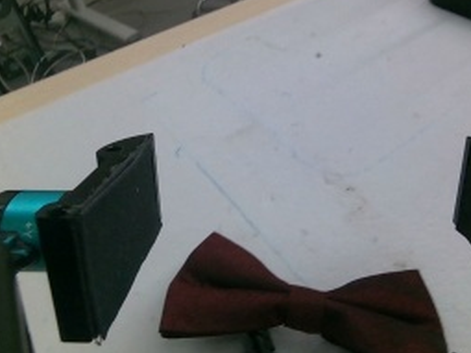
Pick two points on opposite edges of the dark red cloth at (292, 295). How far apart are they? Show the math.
Real size ≈ 12.1 cm
Endpoints: (170, 283), (434, 310)
Size in pixels = sqrt((434 - 170)^2 + (310 - 283)^2) = 265 px
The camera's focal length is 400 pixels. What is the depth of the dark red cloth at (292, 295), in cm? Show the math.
Distance = focal length * real size / size in pixels = 400 * 12.1 / 265 = 18.3 cm
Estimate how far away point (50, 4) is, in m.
1.757
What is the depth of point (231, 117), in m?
0.294
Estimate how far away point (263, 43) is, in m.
0.362
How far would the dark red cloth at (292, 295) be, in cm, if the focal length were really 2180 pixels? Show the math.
Distance = focal length * real size / size in pixels = 2180 * 12.1 / 265 = 99.5 cm
